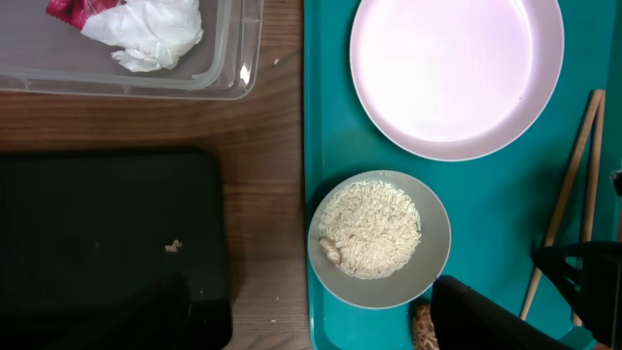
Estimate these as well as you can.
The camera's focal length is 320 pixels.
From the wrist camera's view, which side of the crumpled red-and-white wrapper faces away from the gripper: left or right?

left

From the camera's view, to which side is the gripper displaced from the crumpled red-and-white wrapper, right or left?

right

